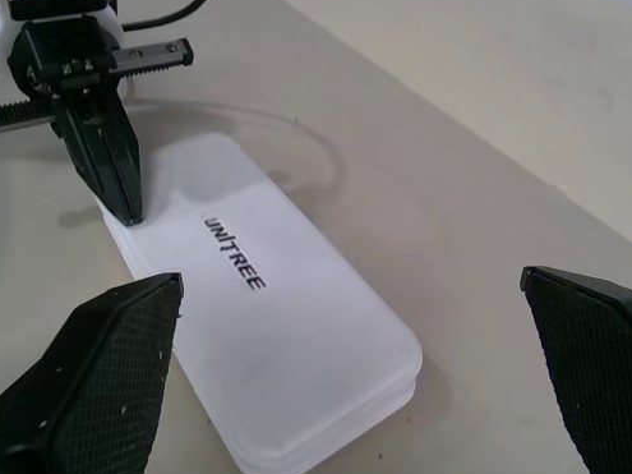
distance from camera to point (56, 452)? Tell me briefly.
The camera sees point (56, 452) at a depth of 5.6 centimetres.

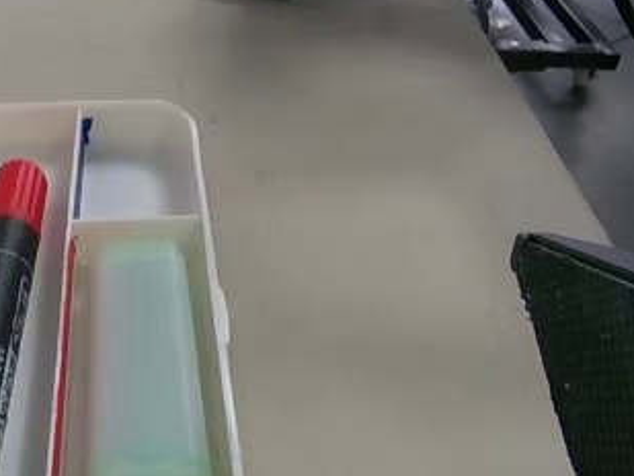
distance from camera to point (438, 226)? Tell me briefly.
The camera sees point (438, 226) at a depth of 22.4 centimetres.

